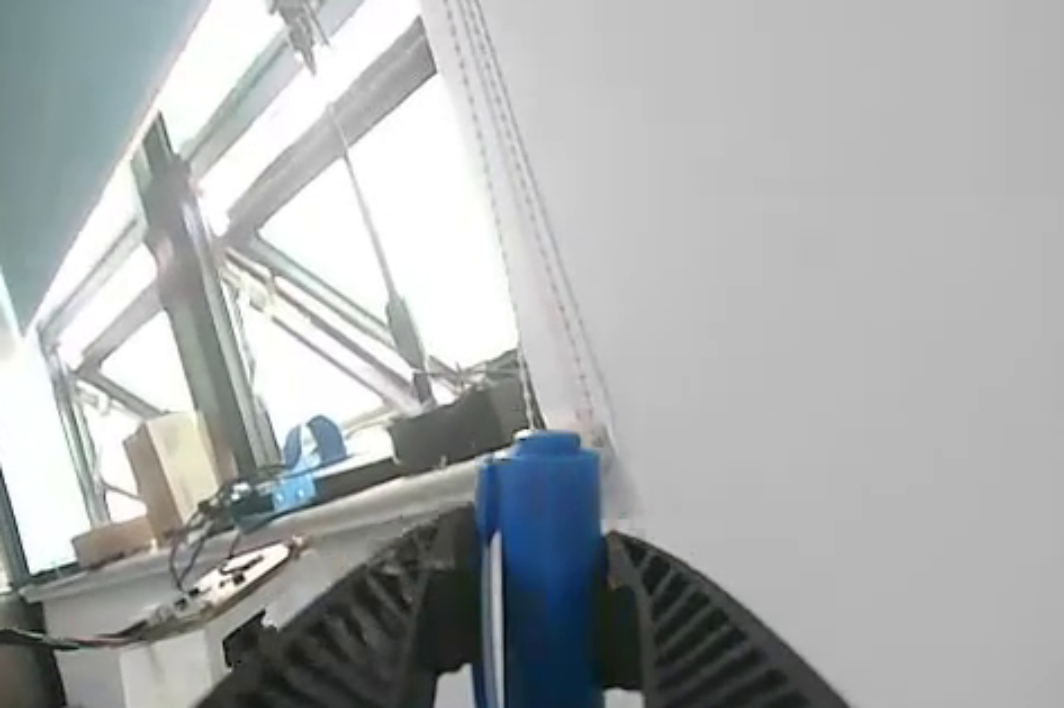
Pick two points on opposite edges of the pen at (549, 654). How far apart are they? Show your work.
Real size ≈ 1.4 cm
Endpoints: (482, 654), (599, 654)
Apparent size = 599 - 482 = 117 px
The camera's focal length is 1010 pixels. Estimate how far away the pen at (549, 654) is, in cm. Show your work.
Distance from the camera = focal length · real size / apparent size = 1010 · 1.4 / 117 = 12.1 cm
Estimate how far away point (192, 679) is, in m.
0.213
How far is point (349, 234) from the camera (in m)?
1.085
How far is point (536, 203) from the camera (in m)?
0.662
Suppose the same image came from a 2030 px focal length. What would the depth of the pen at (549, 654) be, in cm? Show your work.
Distance from the camera = focal length · real size / apparent size = 2030 · 1.4 / 117 = 24.3 cm
